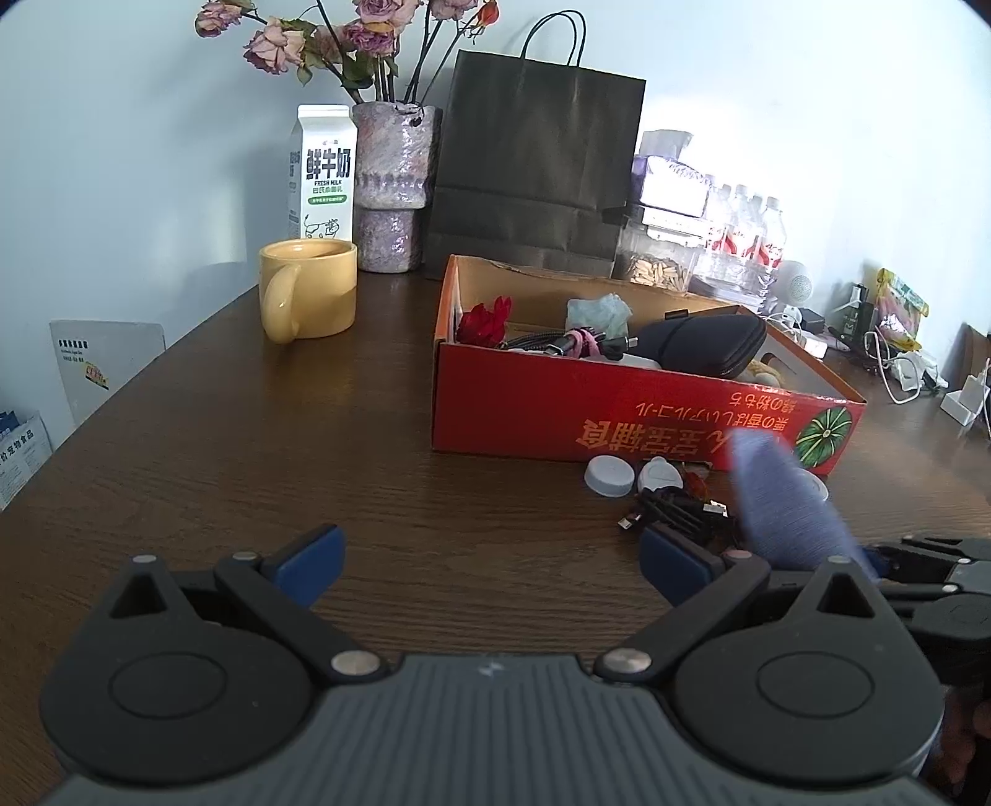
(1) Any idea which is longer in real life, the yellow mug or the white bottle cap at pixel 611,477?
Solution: yellow mug
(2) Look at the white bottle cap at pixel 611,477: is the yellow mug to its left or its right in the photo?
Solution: left
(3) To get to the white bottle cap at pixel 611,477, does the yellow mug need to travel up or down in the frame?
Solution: down
